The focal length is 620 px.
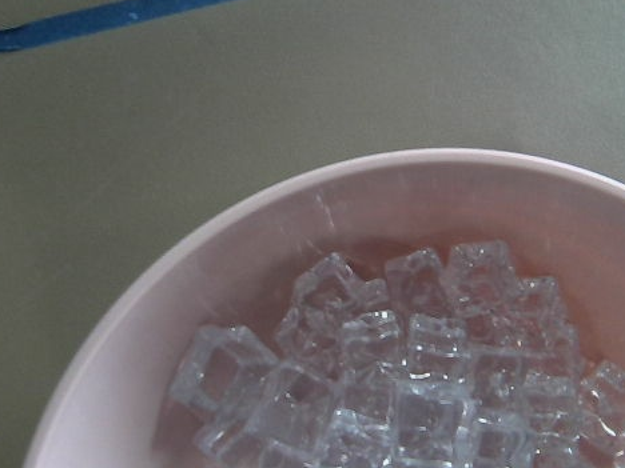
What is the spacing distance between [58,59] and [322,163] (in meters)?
0.11

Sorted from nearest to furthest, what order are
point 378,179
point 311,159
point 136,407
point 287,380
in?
point 378,179 < point 136,407 < point 287,380 < point 311,159

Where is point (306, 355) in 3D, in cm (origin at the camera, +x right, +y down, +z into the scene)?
(-0.2, 4.0, 20.3)

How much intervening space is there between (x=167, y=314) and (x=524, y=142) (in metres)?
0.16

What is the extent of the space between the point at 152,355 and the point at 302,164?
102mm

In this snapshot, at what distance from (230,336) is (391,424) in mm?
58

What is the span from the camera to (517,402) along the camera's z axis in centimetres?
19.5

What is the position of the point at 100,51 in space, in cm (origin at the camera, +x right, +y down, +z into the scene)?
(-8.3, -7.2, 24.9)

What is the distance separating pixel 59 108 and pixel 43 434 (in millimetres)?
146

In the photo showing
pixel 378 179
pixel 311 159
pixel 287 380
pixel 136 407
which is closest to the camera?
pixel 378 179

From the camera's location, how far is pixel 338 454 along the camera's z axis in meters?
0.19

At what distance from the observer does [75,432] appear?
15.4 centimetres

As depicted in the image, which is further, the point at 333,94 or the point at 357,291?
the point at 333,94

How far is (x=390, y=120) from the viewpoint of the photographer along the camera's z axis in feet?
0.80

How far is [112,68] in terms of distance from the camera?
0.25 metres

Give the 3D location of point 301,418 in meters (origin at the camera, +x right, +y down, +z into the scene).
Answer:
(-0.004, 0.059, 0.198)

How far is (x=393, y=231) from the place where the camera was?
0.19 meters

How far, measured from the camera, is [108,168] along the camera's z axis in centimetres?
24.7

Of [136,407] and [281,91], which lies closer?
[136,407]

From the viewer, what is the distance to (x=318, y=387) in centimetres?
20.0

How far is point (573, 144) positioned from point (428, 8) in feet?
0.26

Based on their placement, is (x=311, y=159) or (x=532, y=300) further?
(x=311, y=159)

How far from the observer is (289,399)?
0.657ft
